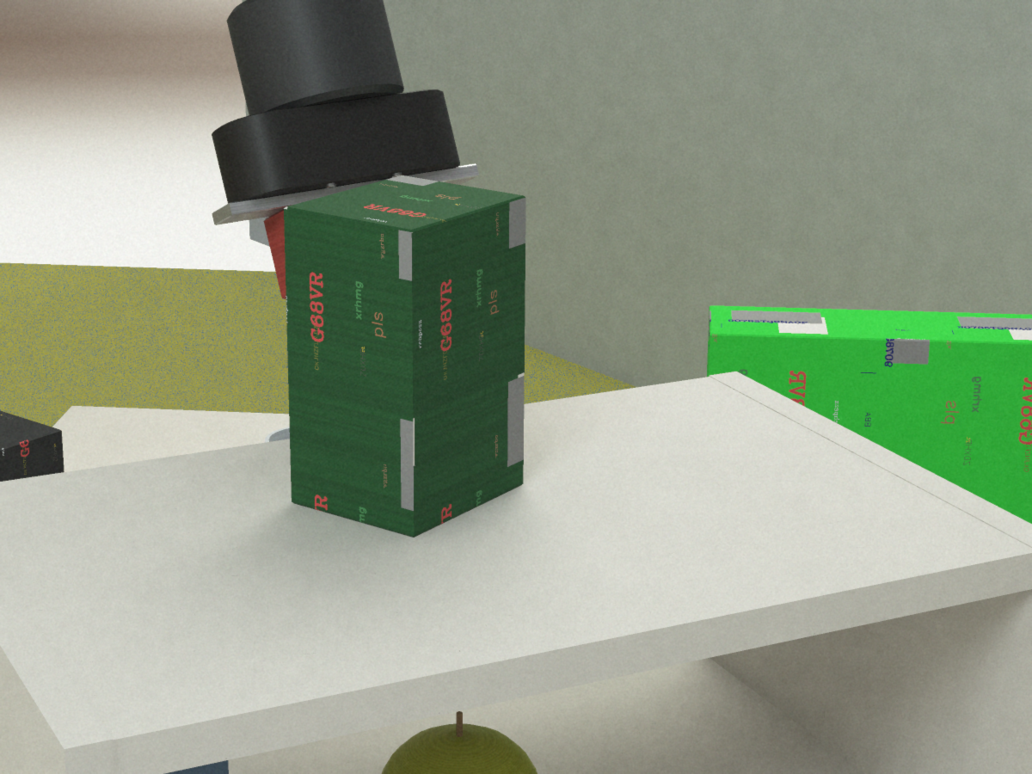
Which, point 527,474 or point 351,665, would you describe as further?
point 527,474

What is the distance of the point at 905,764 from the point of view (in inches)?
36.91

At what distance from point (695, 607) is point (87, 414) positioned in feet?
4.09

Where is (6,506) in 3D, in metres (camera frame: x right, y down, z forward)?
(-0.208, 0.049, 0.873)

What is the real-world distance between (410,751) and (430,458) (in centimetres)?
12.0

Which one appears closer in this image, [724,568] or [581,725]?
[724,568]

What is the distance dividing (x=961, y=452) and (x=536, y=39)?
13.381 ft

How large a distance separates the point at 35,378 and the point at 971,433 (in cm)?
418.2

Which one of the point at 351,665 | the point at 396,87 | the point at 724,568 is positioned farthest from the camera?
the point at 396,87

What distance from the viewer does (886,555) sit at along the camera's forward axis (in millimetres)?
831

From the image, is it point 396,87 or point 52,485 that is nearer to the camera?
point 52,485

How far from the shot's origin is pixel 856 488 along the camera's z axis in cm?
90.1

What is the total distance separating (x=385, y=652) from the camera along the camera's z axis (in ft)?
2.44

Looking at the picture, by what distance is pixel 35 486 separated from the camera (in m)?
0.90

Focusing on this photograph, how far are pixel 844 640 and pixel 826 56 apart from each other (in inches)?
139.25

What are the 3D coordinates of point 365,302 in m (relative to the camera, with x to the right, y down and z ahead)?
(-0.058, -0.033, 0.827)

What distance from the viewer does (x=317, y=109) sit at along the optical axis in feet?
3.14

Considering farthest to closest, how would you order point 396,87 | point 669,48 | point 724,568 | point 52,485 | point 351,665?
point 669,48, point 396,87, point 52,485, point 724,568, point 351,665

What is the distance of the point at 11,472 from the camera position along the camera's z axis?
1255mm

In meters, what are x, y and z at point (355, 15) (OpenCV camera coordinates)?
(-0.072, -0.167, 0.961)

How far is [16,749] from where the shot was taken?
2.435ft

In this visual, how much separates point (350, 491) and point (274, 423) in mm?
1077

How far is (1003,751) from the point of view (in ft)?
2.86
